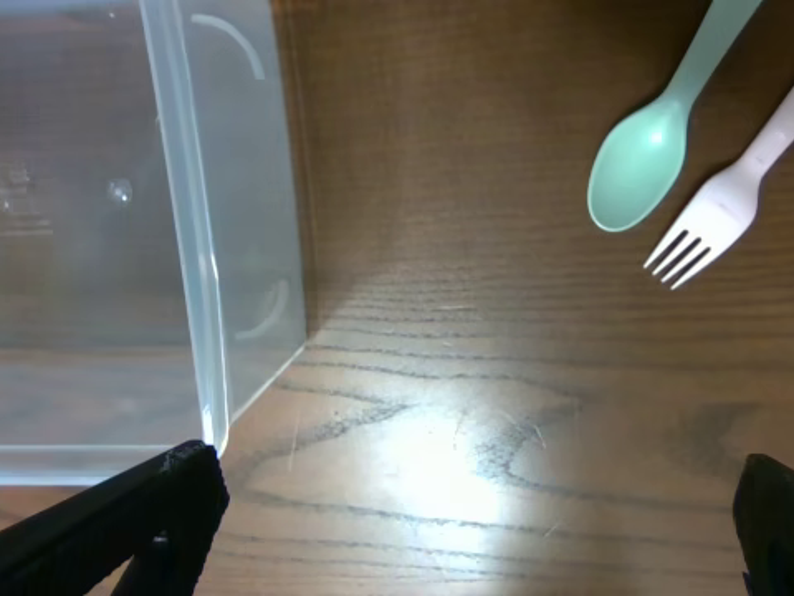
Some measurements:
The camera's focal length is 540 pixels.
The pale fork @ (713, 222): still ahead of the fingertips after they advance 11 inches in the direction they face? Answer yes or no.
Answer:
No.
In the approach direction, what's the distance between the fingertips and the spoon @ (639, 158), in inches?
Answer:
6 inches.
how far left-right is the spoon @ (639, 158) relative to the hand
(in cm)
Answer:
7 centimeters right.
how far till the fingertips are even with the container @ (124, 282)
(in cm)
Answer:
17 centimeters.
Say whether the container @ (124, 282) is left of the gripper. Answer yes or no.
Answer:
Yes.
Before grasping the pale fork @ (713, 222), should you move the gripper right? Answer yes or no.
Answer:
Yes.
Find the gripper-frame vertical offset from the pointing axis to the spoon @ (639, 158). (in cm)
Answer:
3 centimeters up.
